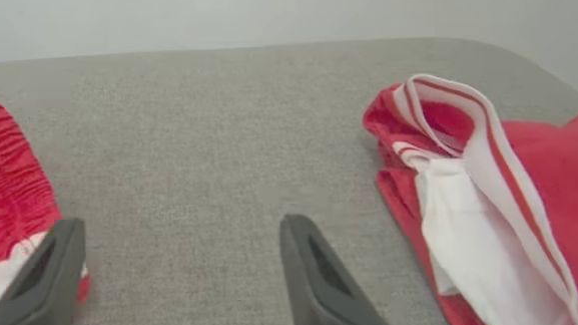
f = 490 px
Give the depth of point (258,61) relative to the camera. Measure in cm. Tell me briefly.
Point (258,61) lies at roughly 38.3 centimetres from the camera.
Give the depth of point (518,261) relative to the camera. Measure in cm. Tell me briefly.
Point (518,261) lies at roughly 19.3 centimetres from the camera.
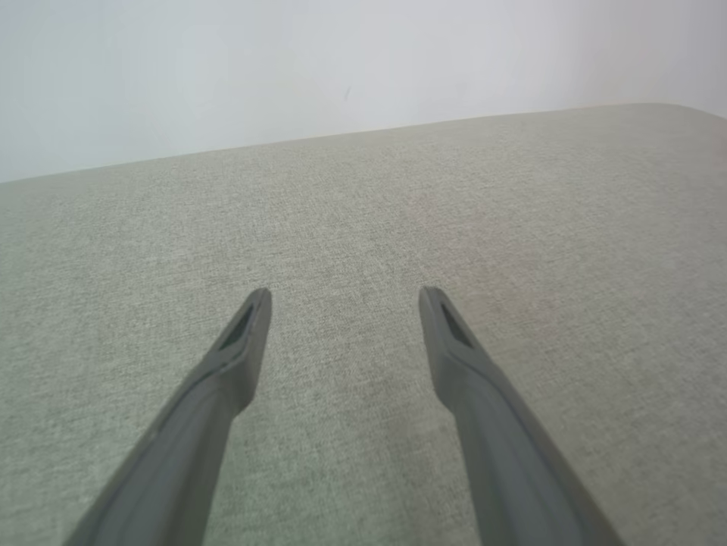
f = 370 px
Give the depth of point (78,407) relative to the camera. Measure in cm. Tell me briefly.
Point (78,407) lies at roughly 12.3 centimetres from the camera.
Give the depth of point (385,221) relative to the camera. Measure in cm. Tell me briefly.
Point (385,221) lies at roughly 21.7 centimetres from the camera.
